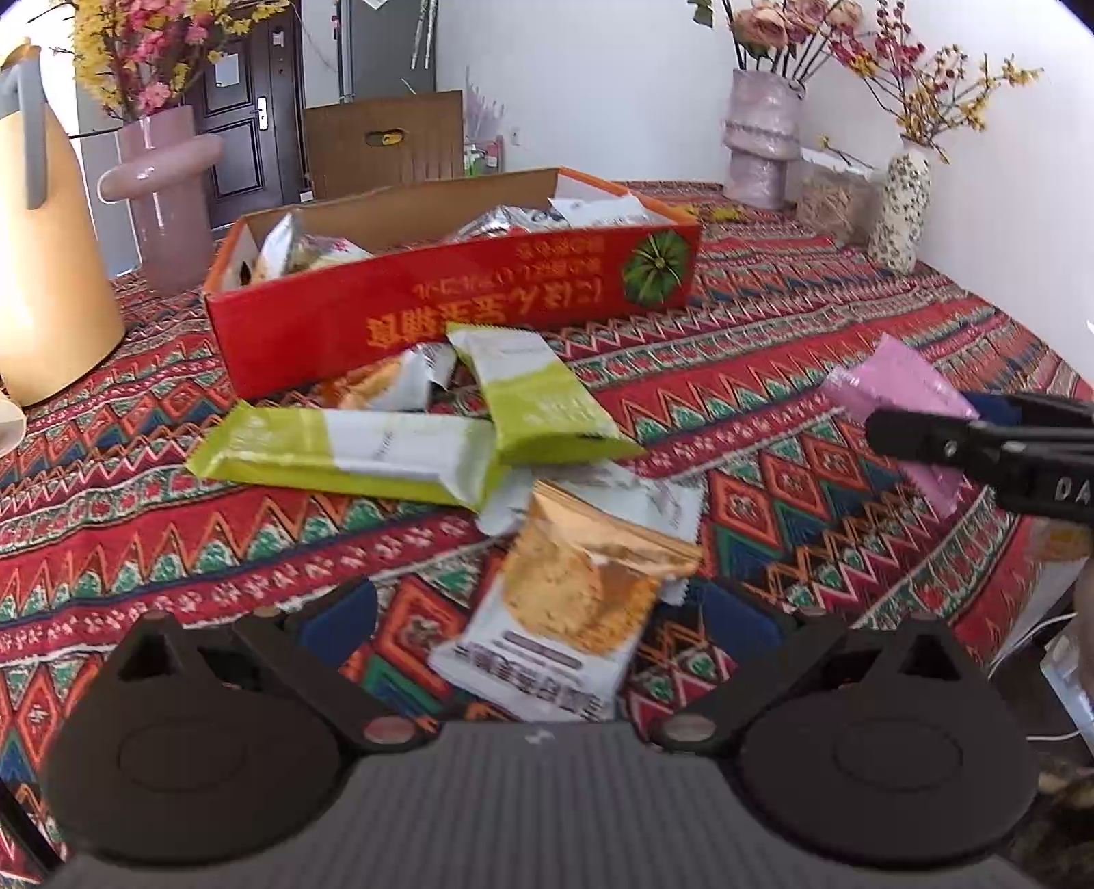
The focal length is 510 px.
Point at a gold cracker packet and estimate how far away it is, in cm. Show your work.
Position in the image: (556, 628)
Opposite edges: (498, 571), (634, 648)
Size in the image = sqrt((634 - 498)**2 + (648 - 571)**2) = 156 px
Physical size ~ 5.0 cm
Depth = focal length * physical size / size in the image = 510 * 5.0 / 156 = 16.3 cm
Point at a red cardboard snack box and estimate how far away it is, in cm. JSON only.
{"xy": [301, 328], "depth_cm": 25.4}
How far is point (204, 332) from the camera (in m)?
0.344
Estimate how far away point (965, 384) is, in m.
0.317
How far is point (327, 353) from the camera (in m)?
0.271
